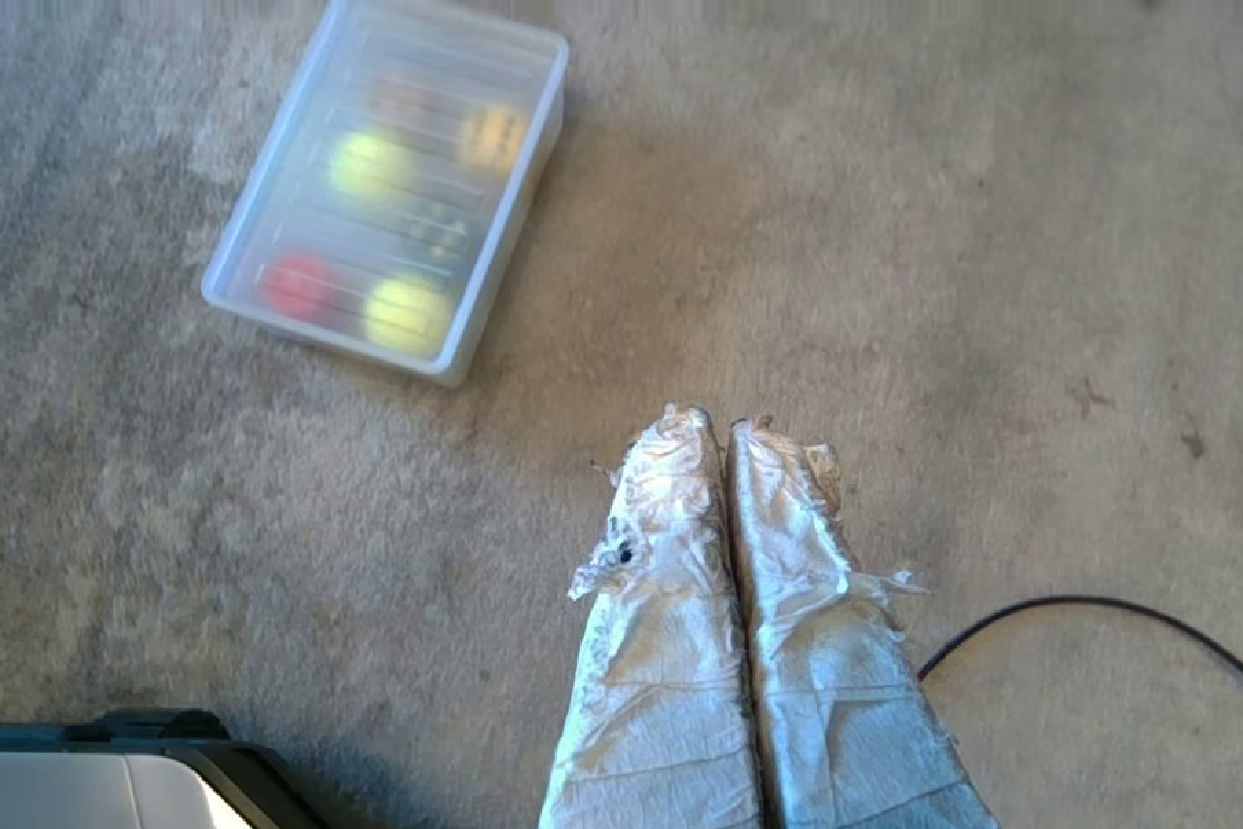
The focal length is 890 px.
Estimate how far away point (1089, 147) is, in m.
0.695
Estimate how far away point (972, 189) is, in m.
0.690
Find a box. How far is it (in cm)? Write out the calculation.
Position in the image: (235, 267)
Opposite edges: (273, 126), (522, 222)
Span in pixels = √((522 − 273)² + (222 − 126)²) = 267 px
Physical span ≈ 19.0 cm
Distance from the camera = focal length × physical span ÷ span in pixels = 890 × 19.0 ÷ 267 = 63.3 cm
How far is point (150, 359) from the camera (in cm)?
67.2
